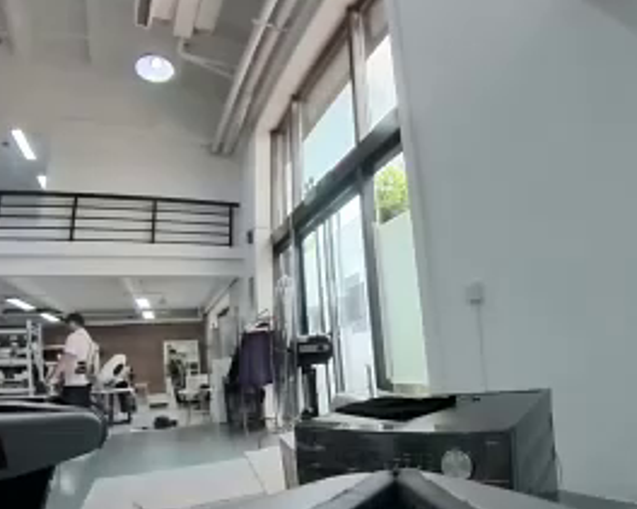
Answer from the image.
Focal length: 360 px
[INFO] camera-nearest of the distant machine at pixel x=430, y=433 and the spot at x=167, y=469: the distant machine at pixel x=430, y=433
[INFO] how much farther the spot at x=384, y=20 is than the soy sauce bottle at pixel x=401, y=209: not in frame
